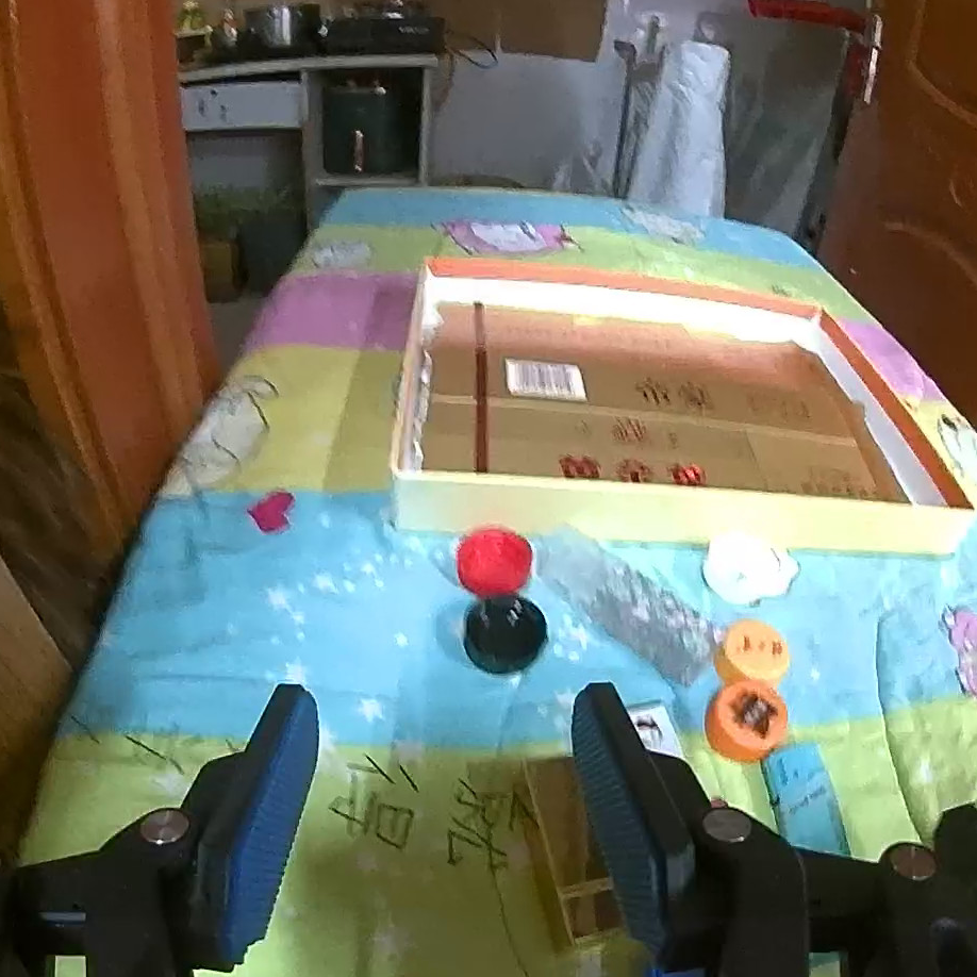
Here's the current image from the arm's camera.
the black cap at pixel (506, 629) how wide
approximately 30 mm
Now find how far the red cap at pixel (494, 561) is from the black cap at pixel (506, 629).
approximately 34 mm
